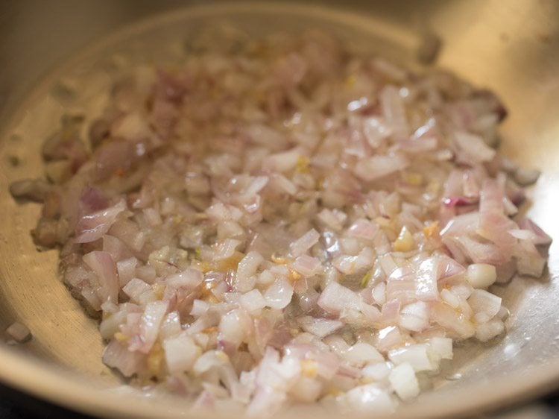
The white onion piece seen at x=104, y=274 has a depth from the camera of 0.222 m.
